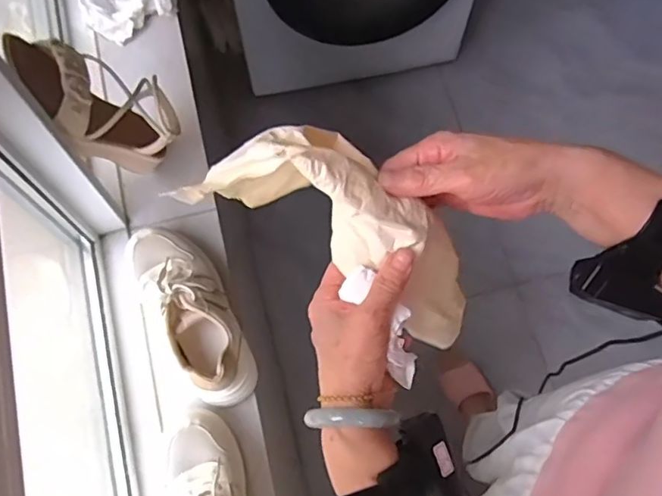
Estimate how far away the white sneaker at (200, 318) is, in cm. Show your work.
Edges: (149, 228), (237, 405)
Real size parallel to the image plane ≈ 24.8 cm
Size in the image = √((237 - 149)² + (405 - 228)²) = 198 px
Focal length ≈ 550 px
Distance from the camera = focal length × real size / size in the image = 550 × 24.8 / 198 = 68.9 cm
